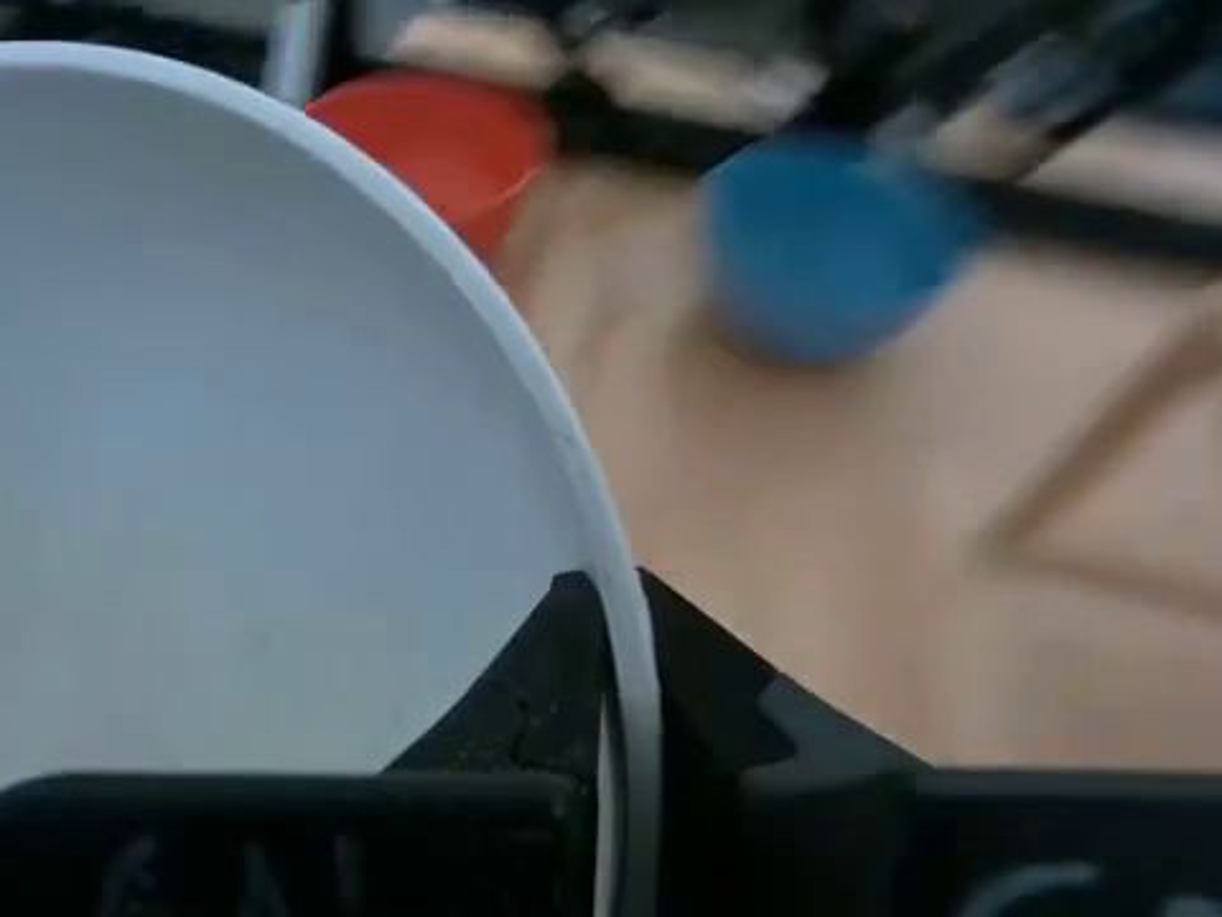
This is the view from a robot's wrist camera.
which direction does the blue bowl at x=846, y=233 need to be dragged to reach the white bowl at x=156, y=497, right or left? Left.
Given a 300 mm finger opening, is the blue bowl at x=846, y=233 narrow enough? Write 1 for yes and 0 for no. 1
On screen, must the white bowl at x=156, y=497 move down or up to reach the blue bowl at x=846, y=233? Up.
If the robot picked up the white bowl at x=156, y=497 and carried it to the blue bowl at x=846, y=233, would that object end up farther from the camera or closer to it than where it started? Farther.
